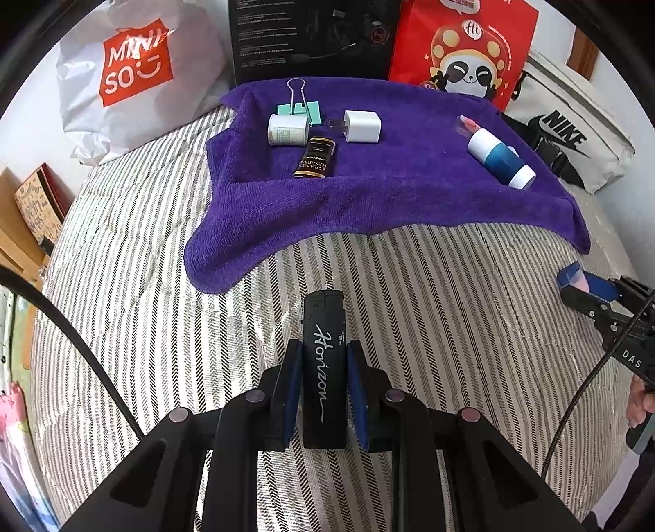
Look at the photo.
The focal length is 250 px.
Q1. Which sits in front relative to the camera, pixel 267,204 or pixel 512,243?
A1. Pixel 267,204

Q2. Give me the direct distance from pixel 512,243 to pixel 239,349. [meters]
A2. 0.221 m

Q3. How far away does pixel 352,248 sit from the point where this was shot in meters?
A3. 0.155 m

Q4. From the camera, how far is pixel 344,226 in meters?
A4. 0.155 m

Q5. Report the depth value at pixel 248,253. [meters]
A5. 0.143 m

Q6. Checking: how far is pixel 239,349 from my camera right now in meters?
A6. 0.125 m

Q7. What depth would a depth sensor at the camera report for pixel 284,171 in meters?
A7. 0.178 m

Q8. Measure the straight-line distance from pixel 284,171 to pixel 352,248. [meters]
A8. 0.083 m

